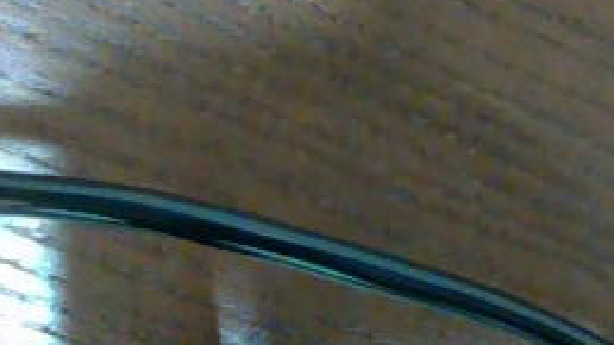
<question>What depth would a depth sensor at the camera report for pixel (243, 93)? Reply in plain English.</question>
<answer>It's 0.092 m away.</answer>
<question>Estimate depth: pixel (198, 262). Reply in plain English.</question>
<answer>Approximately 0.096 m.</answer>
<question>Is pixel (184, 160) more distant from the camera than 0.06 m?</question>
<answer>yep</answer>
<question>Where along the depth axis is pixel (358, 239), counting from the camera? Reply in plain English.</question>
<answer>Around 0.095 m.</answer>
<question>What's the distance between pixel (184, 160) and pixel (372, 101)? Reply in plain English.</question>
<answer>Roughly 0.023 m in a straight line.</answer>
